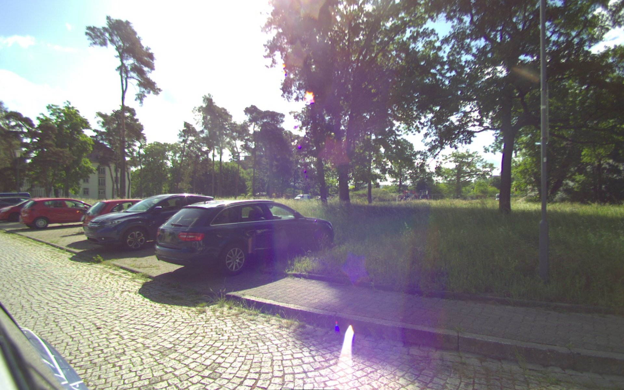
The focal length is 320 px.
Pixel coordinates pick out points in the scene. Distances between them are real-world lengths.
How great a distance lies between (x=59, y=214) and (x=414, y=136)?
30.2 m

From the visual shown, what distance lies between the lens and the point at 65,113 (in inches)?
2356

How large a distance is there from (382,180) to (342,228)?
24155mm

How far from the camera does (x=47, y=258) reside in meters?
8.28

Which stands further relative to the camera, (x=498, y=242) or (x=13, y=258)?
(x=13, y=258)

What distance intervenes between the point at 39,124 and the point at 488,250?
62434mm

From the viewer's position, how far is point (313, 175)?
28.4m

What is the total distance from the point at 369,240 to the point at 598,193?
3874cm

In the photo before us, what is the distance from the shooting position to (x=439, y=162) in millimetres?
19858

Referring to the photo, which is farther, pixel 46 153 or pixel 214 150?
pixel 214 150

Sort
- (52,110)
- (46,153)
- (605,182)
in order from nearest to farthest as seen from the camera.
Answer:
(605,182) < (46,153) < (52,110)

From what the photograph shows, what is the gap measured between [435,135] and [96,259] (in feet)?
56.8

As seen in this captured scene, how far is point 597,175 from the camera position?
3286 cm

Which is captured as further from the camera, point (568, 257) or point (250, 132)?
point (250, 132)

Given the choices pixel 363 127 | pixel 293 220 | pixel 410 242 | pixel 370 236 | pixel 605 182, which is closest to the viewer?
pixel 410 242

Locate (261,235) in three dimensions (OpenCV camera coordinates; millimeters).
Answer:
(-956, 831, 6750)

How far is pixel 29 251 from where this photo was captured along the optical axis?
9188 millimetres

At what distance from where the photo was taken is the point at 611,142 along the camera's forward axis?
19.4 metres

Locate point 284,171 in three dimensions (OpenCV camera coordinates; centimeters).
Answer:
(-454, -434, 6448)

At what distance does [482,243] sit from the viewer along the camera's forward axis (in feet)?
20.5

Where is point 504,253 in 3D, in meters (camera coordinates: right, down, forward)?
(3.44, 1.00, 5.64)

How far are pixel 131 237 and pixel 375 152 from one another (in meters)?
26.8

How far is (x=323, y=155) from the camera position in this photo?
2900 cm
